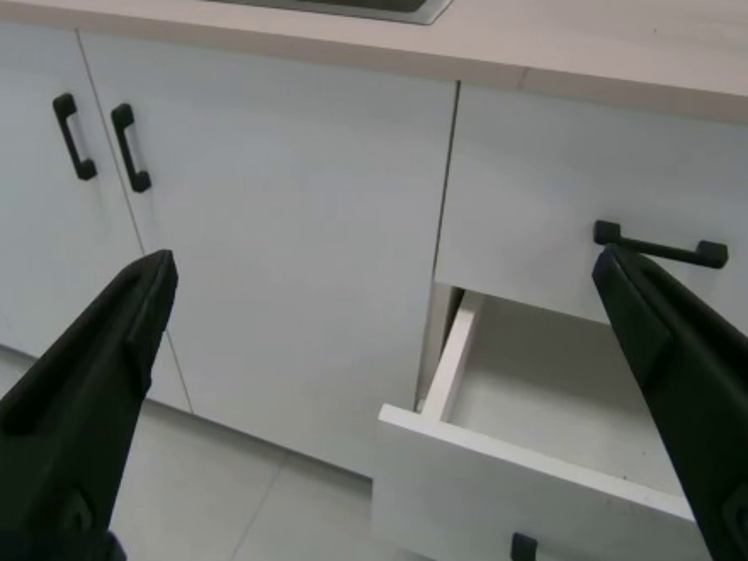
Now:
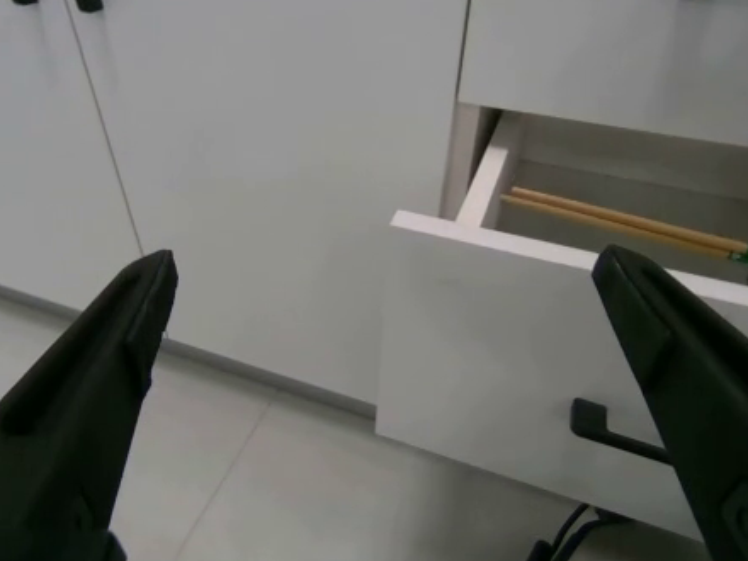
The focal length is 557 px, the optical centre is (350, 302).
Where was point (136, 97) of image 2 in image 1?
[175, 246]
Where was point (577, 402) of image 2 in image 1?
[515, 535]
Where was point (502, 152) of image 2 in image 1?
[469, 316]
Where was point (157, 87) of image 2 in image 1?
[193, 242]
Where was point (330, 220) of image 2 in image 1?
[334, 347]
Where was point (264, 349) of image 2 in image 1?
[276, 430]
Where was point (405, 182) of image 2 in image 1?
[394, 329]
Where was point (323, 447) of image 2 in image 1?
[325, 509]
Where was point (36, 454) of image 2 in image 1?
on the gripper
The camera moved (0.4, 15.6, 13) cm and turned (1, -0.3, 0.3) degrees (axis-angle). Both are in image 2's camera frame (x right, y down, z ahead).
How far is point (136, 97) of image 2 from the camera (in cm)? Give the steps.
In image 1: (175, 246)
Lens distortion: small
Without the rotation = (175, 246) rotated by (-1, 0.3, -0.3) degrees = (178, 257)
Disparity in y = 257 − 97 = 160 px
Pixels from centre = 257 − 302 = -45 px
Depth = (focal length × move down − pixels from centre × move ahead) / disparity = (557 × 15.6 − (-45) × 13) / 160 = (8689.2 − (-585)) / 160 = 9274.2 / 160 = 58.0 cm
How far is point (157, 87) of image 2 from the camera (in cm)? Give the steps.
In image 1: (193, 242)
Lens distortion: small
Without the rotation = (193, 242) rotated by (-1, 0.3, -0.3) degrees = (196, 253)
Disparity in y = 253 − 87 = 166 px
Pixels from centre = 253 − 302 = -49 px
Depth = (focal length × move down − pixels from centre × move ahead) / disparity = (557 × 15.6 − (-49) × 13) / 166 = (8689.2 − (-637)) / 166 = 9326.2 / 166 = 56.2 cm
